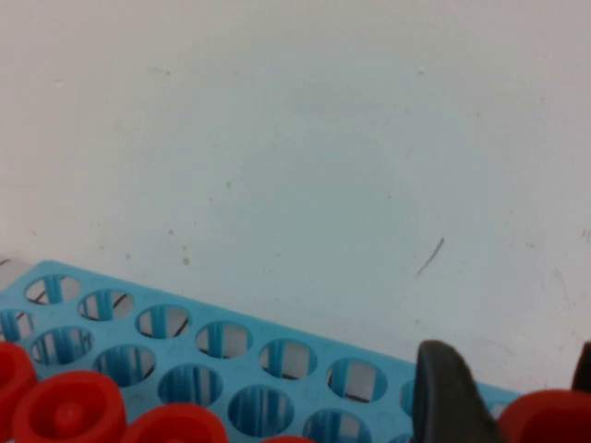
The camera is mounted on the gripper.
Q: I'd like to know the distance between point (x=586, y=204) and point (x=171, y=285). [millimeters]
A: About 210 millimeters
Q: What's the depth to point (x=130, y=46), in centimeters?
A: About 26.0 centimeters
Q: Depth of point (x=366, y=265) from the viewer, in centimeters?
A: About 26.9 centimeters
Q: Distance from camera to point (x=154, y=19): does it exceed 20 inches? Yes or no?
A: No
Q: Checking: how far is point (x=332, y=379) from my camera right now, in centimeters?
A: About 25.0 centimeters
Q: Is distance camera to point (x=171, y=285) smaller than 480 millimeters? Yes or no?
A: Yes
